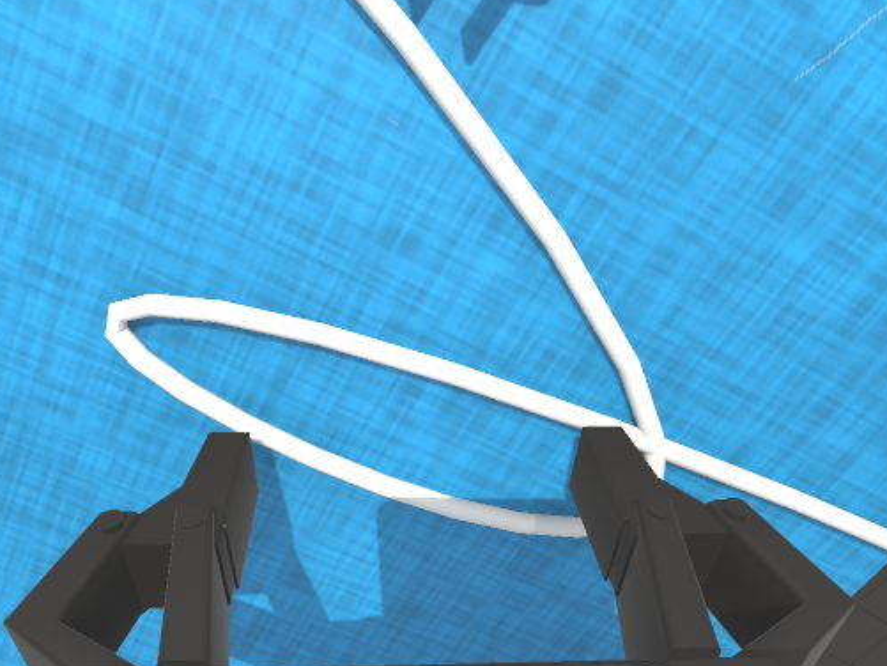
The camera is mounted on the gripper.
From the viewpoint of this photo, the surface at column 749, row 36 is 11.4 cm away.
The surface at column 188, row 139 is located 8.8 cm from the end effector's fingertips.
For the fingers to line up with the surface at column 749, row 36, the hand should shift 6.4 cm right.
